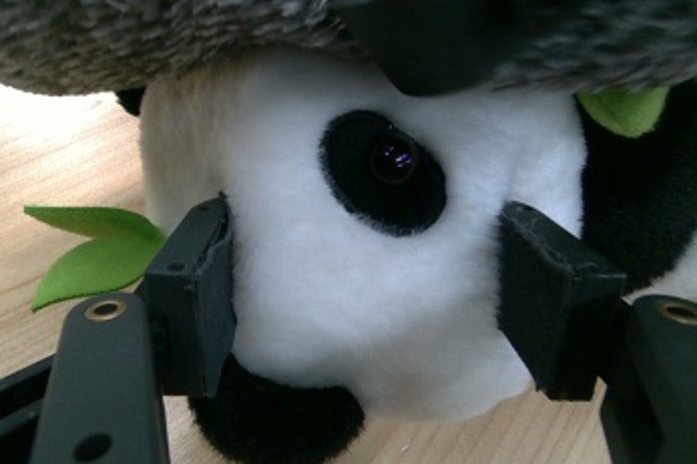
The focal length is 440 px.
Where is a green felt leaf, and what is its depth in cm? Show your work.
Position in the image: (623, 111)
Edges: (590, 116), (660, 111)
Size in the image = √((660 − 590)² + (116 − 111)²) = 70 px
True size ≈ 1.4 cm
Distance from the camera = focal length × true size ÷ size in the image = 440 × 1.4 ÷ 70 = 8.8 cm
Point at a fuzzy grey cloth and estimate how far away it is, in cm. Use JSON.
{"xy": [159, 37], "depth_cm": 7.2}
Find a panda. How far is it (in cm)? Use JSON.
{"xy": [366, 175], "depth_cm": 8.0}
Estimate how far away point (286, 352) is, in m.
0.080
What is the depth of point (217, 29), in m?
0.073
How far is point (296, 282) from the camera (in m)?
0.079
